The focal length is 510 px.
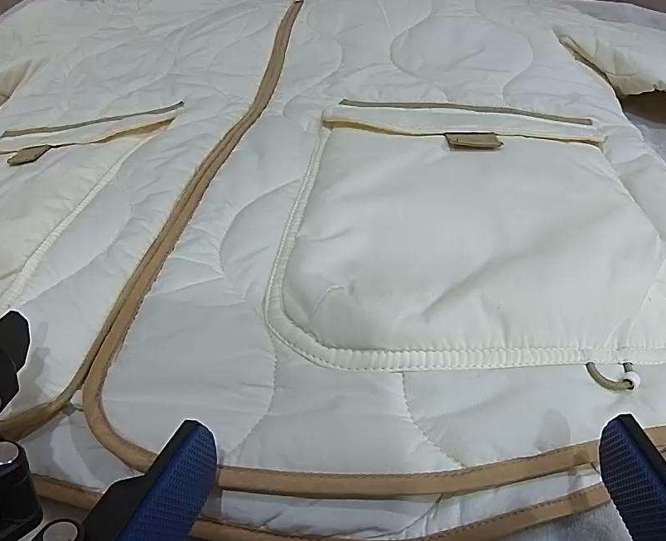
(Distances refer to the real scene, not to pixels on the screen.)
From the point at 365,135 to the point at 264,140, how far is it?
0.049 meters

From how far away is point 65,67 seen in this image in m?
0.375

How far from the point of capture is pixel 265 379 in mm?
130

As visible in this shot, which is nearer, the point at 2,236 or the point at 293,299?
the point at 293,299

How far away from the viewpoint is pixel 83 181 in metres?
0.222

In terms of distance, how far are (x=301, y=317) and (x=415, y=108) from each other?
158mm

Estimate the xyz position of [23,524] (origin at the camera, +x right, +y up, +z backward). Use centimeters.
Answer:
(-6.3, -4.8, -7.8)

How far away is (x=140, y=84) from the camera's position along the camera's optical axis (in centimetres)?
33.6

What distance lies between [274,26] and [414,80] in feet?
0.508

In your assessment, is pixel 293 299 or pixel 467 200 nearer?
pixel 293 299

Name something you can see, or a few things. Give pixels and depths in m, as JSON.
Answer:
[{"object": "zip", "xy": [216, 163], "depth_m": 0.226}]

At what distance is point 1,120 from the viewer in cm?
32.6

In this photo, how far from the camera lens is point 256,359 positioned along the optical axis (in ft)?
0.443

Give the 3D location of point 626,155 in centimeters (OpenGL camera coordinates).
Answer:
(13.5, 5.5, -20.6)

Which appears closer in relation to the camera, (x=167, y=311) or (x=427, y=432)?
(x=427, y=432)

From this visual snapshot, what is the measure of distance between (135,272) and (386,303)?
0.292 ft

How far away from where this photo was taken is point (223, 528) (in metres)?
0.103

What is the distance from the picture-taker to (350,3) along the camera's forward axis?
38.0 cm
